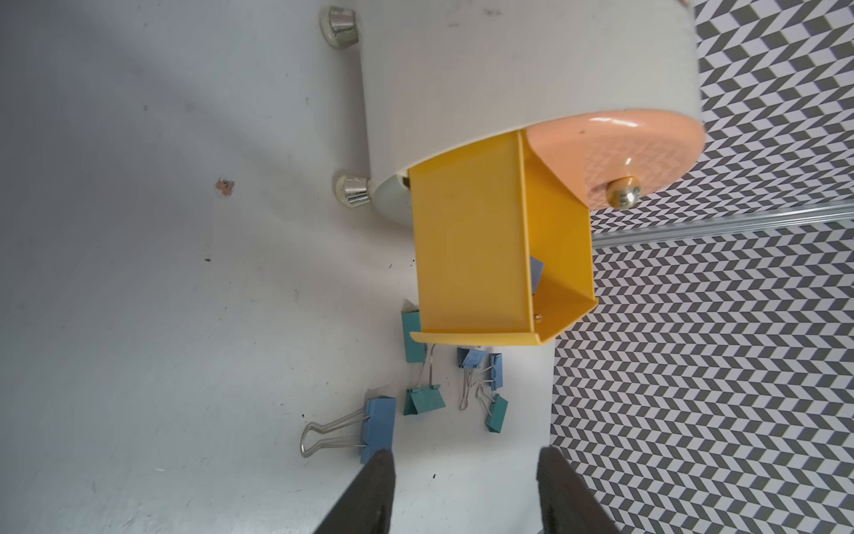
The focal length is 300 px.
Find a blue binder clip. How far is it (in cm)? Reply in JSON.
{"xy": [378, 412], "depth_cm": 27.3}
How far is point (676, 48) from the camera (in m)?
0.145
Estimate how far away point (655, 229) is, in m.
0.821
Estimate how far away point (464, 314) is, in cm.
17.2
